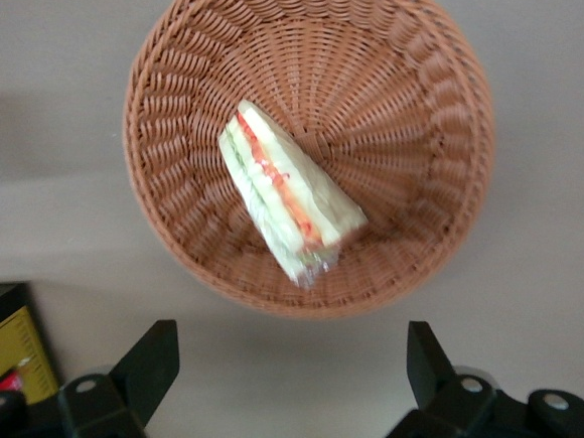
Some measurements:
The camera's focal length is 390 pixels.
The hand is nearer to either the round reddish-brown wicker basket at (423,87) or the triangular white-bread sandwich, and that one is the triangular white-bread sandwich.
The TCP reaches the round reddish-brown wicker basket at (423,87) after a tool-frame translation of 0.094 m to the right, 0.119 m up and 0.178 m forward.
